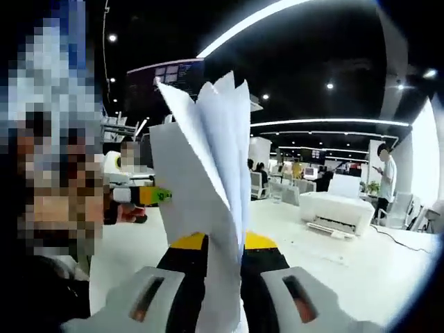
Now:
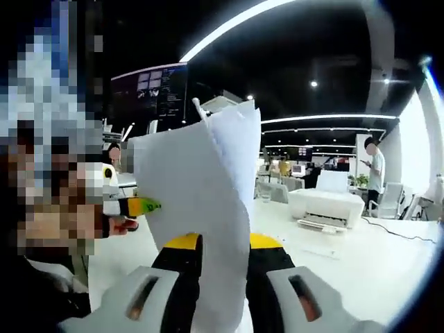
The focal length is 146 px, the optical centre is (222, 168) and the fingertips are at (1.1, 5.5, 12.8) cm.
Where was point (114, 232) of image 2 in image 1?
[122, 219]
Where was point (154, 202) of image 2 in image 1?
[165, 190]
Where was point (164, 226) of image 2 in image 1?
[175, 218]
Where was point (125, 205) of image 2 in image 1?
[136, 193]
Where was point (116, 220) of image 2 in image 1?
[124, 208]
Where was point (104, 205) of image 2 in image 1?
[114, 191]
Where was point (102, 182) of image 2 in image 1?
[111, 171]
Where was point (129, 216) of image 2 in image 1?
[139, 204]
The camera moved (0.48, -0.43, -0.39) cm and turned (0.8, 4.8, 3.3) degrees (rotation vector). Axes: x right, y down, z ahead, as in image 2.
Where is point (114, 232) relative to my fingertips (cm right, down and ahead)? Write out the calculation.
Same point in image 1: (122, 219)
Lens distortion: too large to triangulate
Depth ≈ 21.0 cm
Right of the camera ≈ -21.2 cm
Down from the camera ≈ 12.5 cm
Offset = (right, down, depth) - fingertips = (-21.2, 12.5, 21.0) - (1.1, 5.5, 12.8) = (-22.3, 7.0, 8.2) cm
Would the fingertips close on that exact spot? no
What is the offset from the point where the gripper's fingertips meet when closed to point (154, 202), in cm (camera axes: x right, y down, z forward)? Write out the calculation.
Same point in image 1: (165, 190)
Lens distortion: small
Corrected for the turn = (165, 190) rotated by (-0.8, -4.8, -3.3) degrees = (152, 197)
Parallax in y = 197 - 202 = -5 px, too small to triangulate
Depth ≈ 19.3 cm
Right of the camera ≈ -9.9 cm
Down from the camera ≈ 4.9 cm
Offset = (right, down, depth) - fingertips = (-9.9, 4.9, 19.3) - (1.1, 5.5, 12.8) = (-11.0, -0.6, 6.5) cm
Would the fingertips close on that exact spot? no
